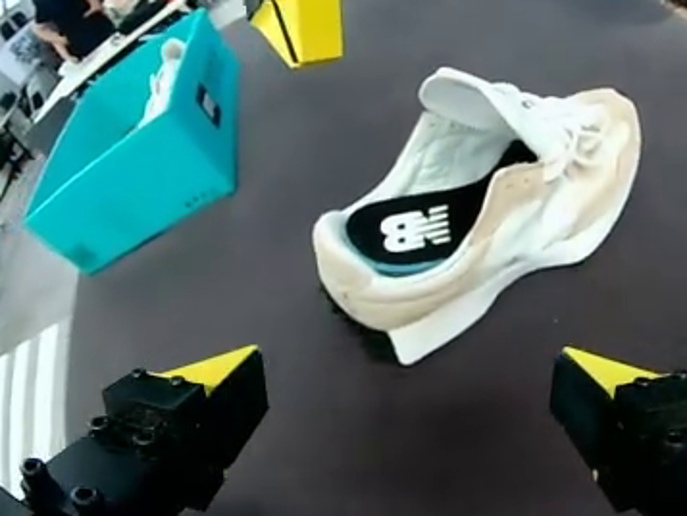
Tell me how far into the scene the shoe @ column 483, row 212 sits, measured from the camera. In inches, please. 8.3 in
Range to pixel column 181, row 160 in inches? 16.9 in
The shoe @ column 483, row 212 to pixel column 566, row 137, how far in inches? 3.6 in
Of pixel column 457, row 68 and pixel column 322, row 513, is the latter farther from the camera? no
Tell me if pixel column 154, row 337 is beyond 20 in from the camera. no
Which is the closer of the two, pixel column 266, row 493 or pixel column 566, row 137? pixel column 566, row 137
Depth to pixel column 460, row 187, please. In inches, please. 10.5 in
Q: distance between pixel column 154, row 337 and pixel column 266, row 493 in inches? 8.6 in
